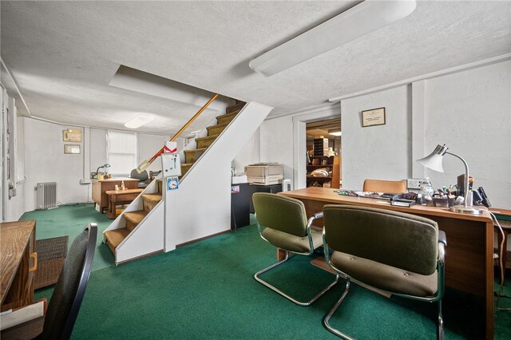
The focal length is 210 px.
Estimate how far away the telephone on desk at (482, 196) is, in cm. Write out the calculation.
Edge pixels: (481, 186), (481, 205)
Real size ≈ 15.1 cm
Size in the image = 205 − 186 = 19 px
Distance = focal length × real size ÷ size in the image = 210 × 15.1 ÷ 19 = 166.9 cm
